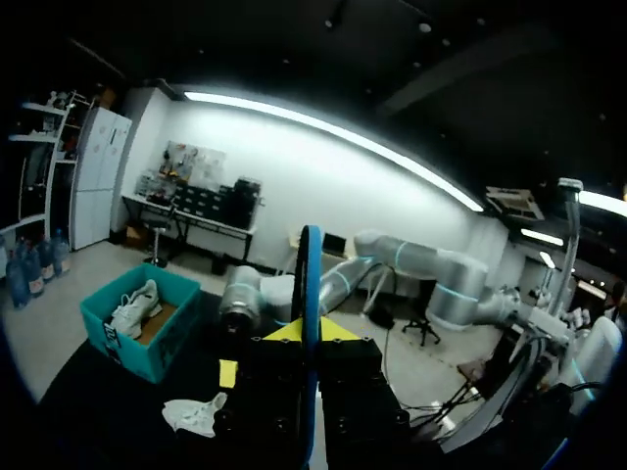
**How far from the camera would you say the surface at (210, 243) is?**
The camera is 120.1 inches from the surface at (210, 243).

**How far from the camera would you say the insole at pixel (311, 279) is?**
The camera is 4.0 inches from the insole at pixel (311, 279).

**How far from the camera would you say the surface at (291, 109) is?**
The camera is 94.6 inches from the surface at (291, 109).

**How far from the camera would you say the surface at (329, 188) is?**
The camera is 123.7 inches from the surface at (329, 188).

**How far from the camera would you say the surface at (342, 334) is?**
The camera is 3.8 inches from the surface at (342, 334).

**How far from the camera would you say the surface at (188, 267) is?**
The camera is 101.4 inches from the surface at (188, 267).

